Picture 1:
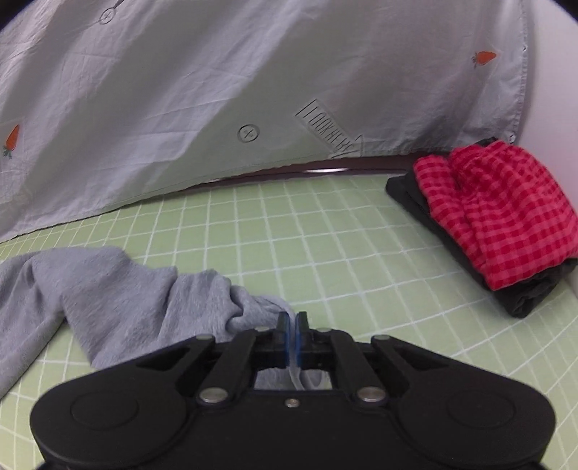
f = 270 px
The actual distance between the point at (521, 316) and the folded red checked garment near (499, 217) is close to 12 cm.
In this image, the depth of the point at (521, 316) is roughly 23 cm.
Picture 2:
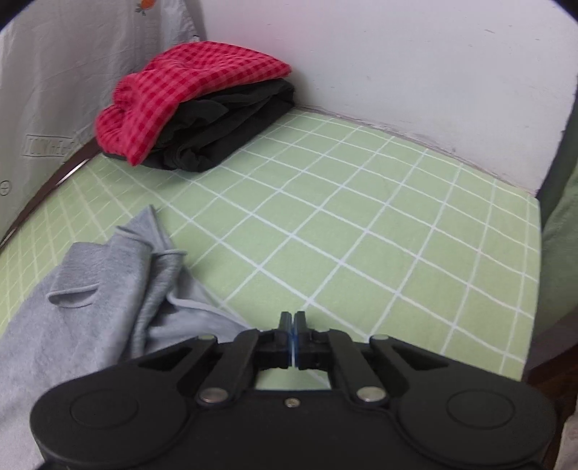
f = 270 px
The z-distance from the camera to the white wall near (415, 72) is 24 cm.
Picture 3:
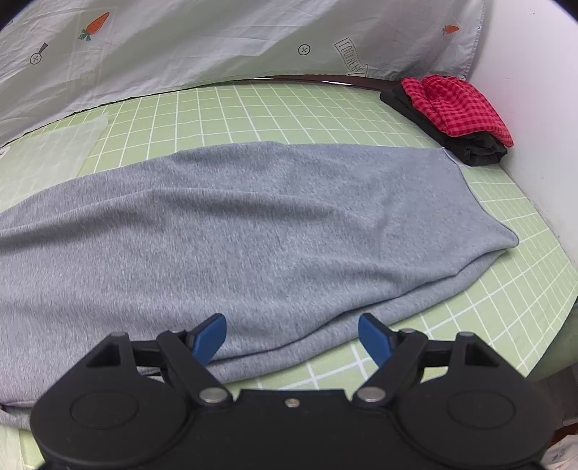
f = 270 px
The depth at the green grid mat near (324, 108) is 46 cm.
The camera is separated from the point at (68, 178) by 26 cm.
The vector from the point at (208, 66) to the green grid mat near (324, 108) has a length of 25 cm.
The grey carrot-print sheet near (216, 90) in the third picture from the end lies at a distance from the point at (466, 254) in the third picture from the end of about 35 cm.
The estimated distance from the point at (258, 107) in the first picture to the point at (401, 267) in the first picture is 27 cm.
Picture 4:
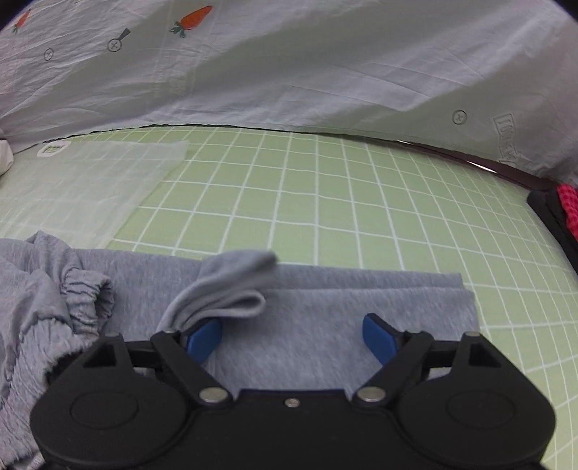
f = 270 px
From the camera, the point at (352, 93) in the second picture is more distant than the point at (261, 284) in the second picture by 12 cm.
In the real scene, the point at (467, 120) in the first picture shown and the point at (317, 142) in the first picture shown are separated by 31 cm, point to point.
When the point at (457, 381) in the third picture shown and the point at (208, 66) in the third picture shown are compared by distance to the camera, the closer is the point at (457, 381) in the third picture shown.
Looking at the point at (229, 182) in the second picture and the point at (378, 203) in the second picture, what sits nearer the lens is the point at (378, 203) in the second picture.
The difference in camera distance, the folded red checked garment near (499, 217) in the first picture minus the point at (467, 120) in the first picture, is -17 cm.
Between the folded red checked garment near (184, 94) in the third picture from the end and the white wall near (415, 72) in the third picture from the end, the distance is 26 cm.
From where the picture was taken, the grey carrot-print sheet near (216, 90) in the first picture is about 29 cm away.
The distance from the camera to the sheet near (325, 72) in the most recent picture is 33 cm.
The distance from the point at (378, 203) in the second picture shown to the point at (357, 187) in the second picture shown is 3 cm.
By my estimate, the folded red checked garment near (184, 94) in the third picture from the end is 22 cm from the camera.
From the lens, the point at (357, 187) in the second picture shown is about 25 cm away.
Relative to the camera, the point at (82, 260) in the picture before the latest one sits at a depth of 19 cm.
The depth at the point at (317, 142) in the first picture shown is 37 cm.
